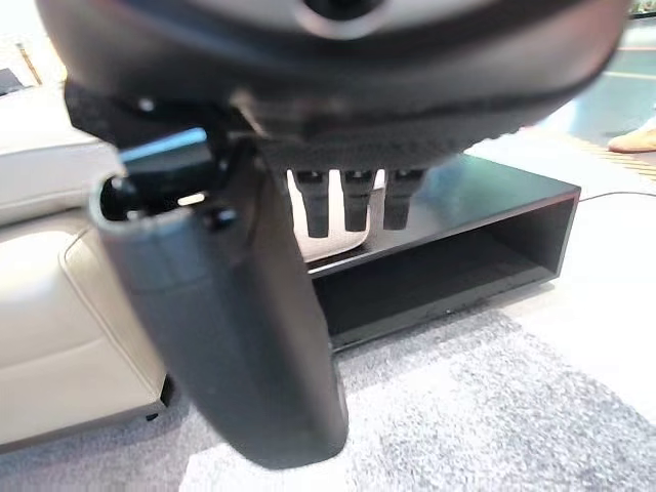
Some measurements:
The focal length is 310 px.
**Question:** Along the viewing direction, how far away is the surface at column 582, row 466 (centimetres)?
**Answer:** 35.2 cm.

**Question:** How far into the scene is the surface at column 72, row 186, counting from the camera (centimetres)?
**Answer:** 39.4 cm.

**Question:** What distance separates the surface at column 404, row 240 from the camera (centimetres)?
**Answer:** 47.6 cm.

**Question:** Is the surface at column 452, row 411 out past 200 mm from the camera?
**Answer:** Yes.

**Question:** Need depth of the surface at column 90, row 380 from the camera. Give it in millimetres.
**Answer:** 431 mm.

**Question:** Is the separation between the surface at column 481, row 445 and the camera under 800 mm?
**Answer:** Yes.

